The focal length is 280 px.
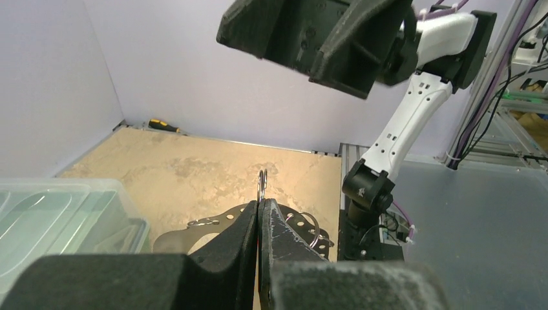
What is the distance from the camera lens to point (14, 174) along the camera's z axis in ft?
2.070

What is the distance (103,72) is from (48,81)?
0.183 meters

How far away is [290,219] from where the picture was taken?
59.2cm

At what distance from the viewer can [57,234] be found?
30.4 centimetres

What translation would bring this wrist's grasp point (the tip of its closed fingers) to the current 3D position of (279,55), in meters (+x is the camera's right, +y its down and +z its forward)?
(0.009, -0.095, 0.044)

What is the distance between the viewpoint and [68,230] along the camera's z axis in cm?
31.3

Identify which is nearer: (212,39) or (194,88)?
(212,39)

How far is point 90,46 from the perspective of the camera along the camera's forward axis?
2.558 feet

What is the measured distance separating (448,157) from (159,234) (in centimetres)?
75.3

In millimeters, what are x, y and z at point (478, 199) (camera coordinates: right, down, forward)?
(480, 102, 658)

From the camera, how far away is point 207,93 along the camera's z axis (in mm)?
833

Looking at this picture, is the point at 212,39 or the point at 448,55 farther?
the point at 212,39

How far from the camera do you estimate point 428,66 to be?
46.5 cm

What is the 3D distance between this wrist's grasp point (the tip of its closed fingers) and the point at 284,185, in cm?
55.1

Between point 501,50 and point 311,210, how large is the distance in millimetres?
535

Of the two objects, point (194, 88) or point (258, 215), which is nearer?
point (258, 215)

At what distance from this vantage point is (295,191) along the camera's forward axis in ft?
2.232

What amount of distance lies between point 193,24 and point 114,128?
0.454 meters

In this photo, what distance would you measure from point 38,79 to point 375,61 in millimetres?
806

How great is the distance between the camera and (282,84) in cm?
76.6

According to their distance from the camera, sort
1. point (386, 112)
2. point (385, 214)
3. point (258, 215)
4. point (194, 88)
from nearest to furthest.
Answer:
point (258, 215) → point (385, 214) → point (386, 112) → point (194, 88)

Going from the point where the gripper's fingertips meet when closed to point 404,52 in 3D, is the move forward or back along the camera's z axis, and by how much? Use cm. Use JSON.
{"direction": "forward", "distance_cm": 13.5}

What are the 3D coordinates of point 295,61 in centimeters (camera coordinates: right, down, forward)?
(1.2, -6.7, 19.1)

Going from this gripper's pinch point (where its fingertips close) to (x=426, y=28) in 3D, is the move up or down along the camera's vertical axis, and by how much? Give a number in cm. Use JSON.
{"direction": "up", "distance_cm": 19.2}

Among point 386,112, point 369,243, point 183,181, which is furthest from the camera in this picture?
point 386,112

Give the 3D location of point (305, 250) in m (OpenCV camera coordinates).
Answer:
(0.008, 0.028, 0.083)

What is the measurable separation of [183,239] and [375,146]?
41.2cm
